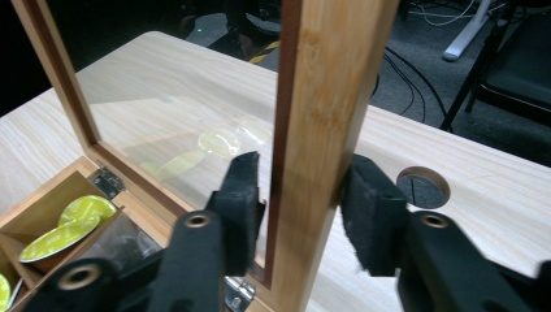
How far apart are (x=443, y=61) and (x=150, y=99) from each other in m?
1.450

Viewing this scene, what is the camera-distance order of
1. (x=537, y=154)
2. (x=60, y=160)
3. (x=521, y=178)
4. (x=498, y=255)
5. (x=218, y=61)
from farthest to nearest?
(x=537, y=154) > (x=218, y=61) > (x=60, y=160) > (x=521, y=178) > (x=498, y=255)

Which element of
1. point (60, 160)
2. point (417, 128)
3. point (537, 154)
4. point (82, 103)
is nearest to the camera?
point (82, 103)

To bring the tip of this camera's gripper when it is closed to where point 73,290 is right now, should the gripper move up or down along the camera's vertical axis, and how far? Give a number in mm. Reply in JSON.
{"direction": "down", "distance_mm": 19}

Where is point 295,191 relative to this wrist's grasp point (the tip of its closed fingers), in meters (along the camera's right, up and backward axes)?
(-0.002, -0.005, 0.023)

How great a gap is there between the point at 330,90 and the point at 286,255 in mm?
71

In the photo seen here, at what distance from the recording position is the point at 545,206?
257 mm

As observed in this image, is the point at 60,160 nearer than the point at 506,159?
No

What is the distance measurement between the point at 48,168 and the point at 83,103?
199mm

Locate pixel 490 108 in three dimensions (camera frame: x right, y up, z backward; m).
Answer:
(0.888, 0.194, -1.153)

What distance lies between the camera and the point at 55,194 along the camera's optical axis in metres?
0.235

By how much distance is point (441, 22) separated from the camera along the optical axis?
159.4 cm

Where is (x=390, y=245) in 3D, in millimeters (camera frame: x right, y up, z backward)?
(31, -24, -75)

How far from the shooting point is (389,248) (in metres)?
0.075

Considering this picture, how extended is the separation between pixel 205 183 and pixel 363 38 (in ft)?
0.892

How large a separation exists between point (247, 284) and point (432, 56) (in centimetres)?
159.7

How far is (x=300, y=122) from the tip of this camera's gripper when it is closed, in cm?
3.9

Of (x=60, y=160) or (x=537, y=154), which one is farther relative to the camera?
(x=537, y=154)

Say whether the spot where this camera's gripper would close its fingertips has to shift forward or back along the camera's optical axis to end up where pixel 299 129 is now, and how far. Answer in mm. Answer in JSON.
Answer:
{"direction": "back", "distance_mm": 35}

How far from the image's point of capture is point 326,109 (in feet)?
0.234

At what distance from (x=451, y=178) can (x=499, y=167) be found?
53 mm

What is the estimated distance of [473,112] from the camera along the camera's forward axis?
1152 millimetres

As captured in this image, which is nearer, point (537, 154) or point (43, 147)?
point (43, 147)

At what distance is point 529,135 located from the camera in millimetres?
1052

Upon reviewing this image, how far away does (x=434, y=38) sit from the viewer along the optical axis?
59.34 inches

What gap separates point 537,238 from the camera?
0.787ft

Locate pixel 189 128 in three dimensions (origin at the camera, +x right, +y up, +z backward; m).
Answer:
(-0.111, 0.036, -0.367)
